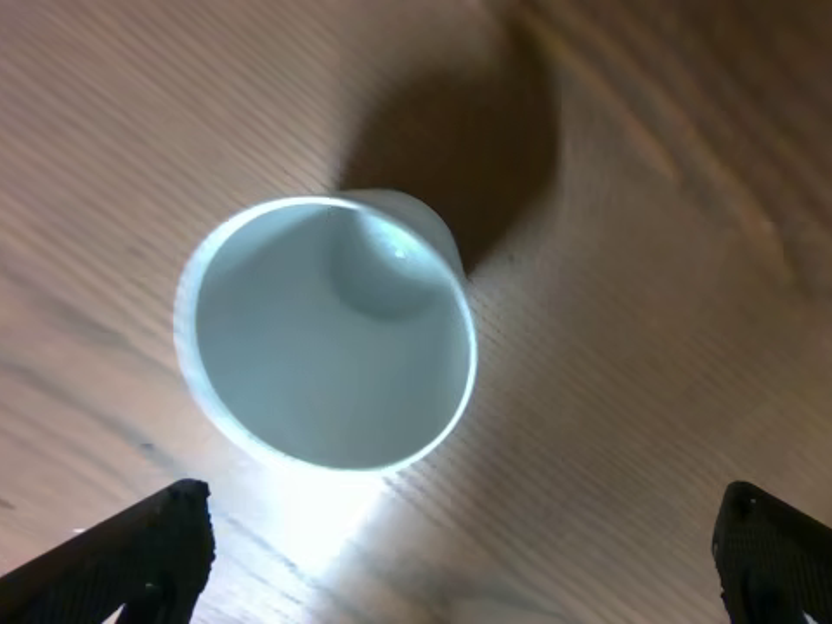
> How far must the jaws travel forward to reach the level of the white cup @ [325, 337]?
[1] 23.9 cm
[2] 11.0 cm
[3] 5.1 cm
2
> Operator question: is the white cup @ [325, 337] to the gripper's left in this view?
[1] No
[2] Yes
2
